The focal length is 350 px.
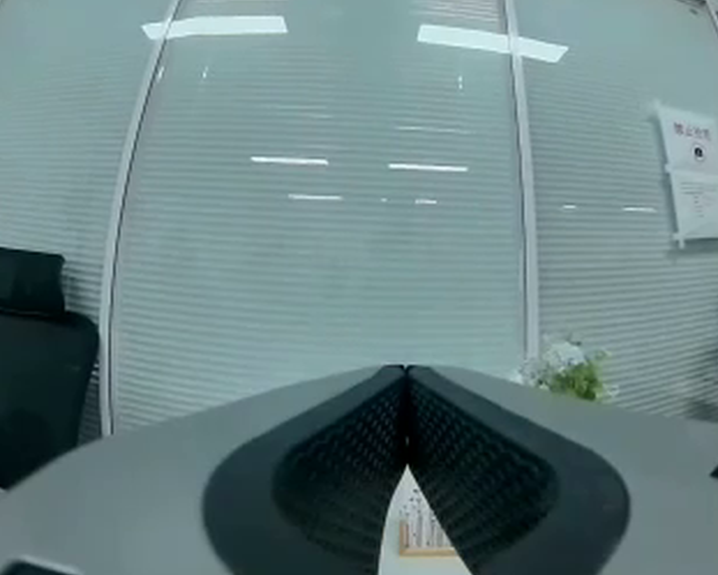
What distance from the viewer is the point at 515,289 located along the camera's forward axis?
826 mm

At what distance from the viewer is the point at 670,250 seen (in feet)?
2.660

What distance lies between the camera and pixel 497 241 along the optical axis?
0.823 metres

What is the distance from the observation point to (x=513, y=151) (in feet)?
2.667

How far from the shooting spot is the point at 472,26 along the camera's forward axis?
80.3 centimetres

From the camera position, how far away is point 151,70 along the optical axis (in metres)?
0.837

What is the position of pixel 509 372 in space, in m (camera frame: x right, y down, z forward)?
(0.362, 0.225, 0.831)

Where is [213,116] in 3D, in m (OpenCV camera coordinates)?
(-0.406, -0.437, 0.839)

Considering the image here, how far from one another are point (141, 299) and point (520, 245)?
0.974m

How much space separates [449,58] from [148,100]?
2.887 ft

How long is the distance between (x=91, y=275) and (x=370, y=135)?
845mm

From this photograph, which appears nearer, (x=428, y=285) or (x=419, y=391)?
(x=419, y=391)

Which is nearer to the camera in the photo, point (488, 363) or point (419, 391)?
point (419, 391)

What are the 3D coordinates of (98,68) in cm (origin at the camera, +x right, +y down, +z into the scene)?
(-86.6, -62.8, 85.0)

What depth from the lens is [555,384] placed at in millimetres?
494

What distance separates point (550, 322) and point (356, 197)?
1.935 feet

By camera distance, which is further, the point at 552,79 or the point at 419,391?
the point at 552,79

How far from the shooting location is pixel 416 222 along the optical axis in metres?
0.828

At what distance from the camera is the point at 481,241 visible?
82.5 centimetres

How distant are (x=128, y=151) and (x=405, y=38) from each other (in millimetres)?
850

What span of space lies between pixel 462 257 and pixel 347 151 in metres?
0.394
